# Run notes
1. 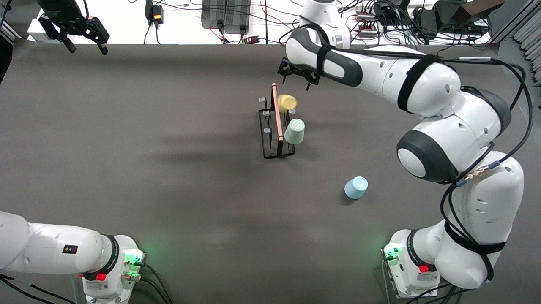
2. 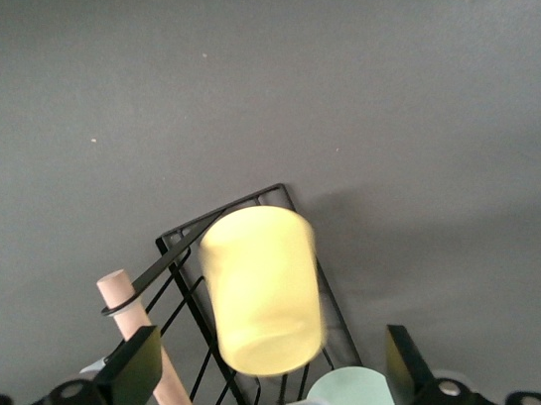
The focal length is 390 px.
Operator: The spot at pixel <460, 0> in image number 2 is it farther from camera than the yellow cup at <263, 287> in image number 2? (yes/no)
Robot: yes
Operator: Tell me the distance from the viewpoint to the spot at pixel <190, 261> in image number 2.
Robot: From where the picture was taken, the spot at pixel <190, 261> in image number 2 is about 0.375 m away.
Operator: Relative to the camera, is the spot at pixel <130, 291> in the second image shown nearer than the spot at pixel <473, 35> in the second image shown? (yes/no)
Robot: yes
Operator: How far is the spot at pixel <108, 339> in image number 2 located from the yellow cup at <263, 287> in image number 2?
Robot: The Euclidean distance from the spot at pixel <108, 339> in image number 2 to the yellow cup at <263, 287> in image number 2 measures 0.272 m.
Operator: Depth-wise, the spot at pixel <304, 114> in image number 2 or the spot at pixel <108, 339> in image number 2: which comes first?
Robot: The spot at pixel <304, 114> in image number 2 and the spot at pixel <108, 339> in image number 2 differ in depth, and the closer of them is the spot at pixel <304, 114> in image number 2.
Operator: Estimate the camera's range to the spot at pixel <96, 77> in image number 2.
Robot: Along the camera's viewing axis, the spot at pixel <96, 77> in image number 2 is 0.347 m out.
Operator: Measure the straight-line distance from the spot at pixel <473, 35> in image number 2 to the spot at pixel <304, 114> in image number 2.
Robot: The direct distance between the spot at pixel <473, 35> in image number 2 and the spot at pixel <304, 114> in image number 2 works out to 0.148 m.
